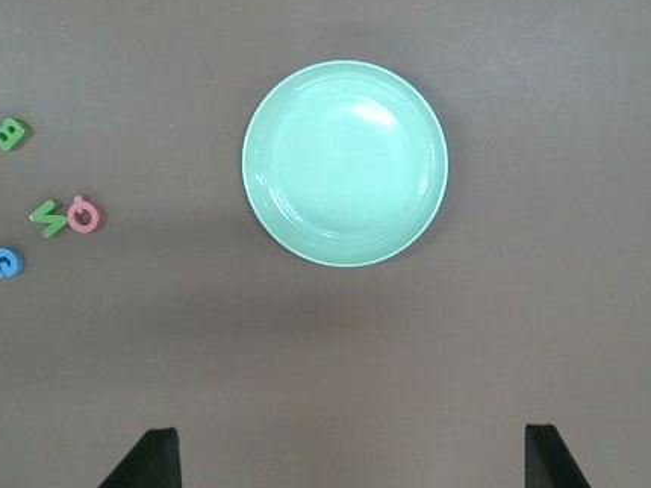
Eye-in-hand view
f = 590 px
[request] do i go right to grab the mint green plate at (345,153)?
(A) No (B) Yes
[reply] A
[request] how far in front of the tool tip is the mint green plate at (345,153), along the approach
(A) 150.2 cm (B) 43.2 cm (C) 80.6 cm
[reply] B
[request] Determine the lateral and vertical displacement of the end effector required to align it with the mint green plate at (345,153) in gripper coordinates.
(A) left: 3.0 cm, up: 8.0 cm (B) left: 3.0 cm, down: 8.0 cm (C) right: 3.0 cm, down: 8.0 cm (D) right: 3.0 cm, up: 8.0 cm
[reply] A
